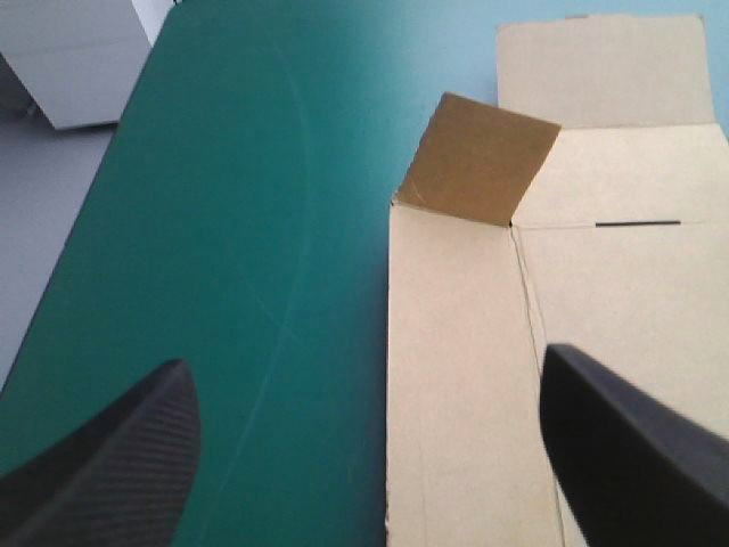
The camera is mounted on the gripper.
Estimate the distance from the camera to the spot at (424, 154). 37.8 cm.
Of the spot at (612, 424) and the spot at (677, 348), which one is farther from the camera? The spot at (677, 348).
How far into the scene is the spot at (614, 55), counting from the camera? 48.8 cm.
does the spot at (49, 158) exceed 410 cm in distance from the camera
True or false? False.
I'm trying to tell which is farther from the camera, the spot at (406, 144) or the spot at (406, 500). The spot at (406, 144).
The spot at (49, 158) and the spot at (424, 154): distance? 174.2 cm.
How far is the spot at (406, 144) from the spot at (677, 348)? 25.9 cm.
